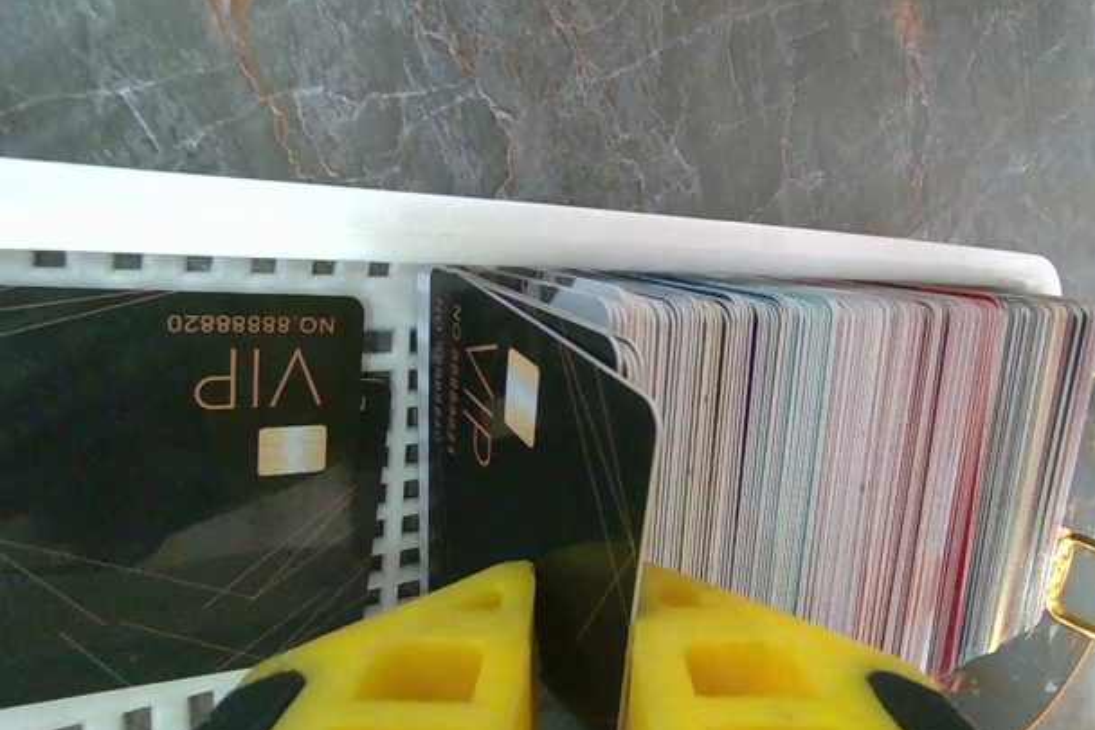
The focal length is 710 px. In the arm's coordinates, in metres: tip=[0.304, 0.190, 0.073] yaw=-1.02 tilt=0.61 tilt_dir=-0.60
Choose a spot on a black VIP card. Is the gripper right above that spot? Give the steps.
Black VIP card: at (190, 503)
Going straight down, the gripper lands at: (436, 461)
Error right in the image ≈ -0.044 m
Error up in the image ≈ 0.003 m
Image right, in the arm's axes = (cos(yaw), sin(yaw)) = (cos(-1.02), sin(-1.02)) = (0.523, -0.852)
Image up, in the arm's axes = (-sin(yaw), cos(yaw)) = (0.852, 0.523)
Move = error right × image right + error up × image up = -0.044 × (0.523, -0.852) + 0.003 × (0.852, 0.523) = (-0.020, 0.039) m
New position = tip + move = (0.304, 0.190) + (-0.020, 0.039) = (0.284, 0.229) m
Length of the move = √((-0.020)² + 0.039²) = 0.044 m
Lined up (within 0.02 m)? 0.044 ≥ 0.02, so no
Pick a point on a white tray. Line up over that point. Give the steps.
White tray: at (105, 228)
Going straight down, the gripper lands at: (436, 461)
Error right in the image ≈ -0.048 m
Error up in the image ≈ 0.050 m
Image right, in the arm's axes = (cos(yaw), sin(yaw)) = (cos(-1.02), sin(-1.02)) = (0.523, -0.852)
Image up, in the arm's axes = (-sin(yaw), cos(yaw)) = (0.852, 0.523)
Move = error right × image right + error up × image up = -0.048 × (0.523, -0.852) + 0.050 × (0.852, 0.523) = (0.017, 0.067) m
New position = tip + move = (0.304, 0.190) + (0.017, 0.067) = (0.321, 0.257) m
Length of the move = √(0.017² + 0.067²) = 0.069 m
Lined up before the move (within 0.02 m)? 0.069 ≥ 0.02, so no
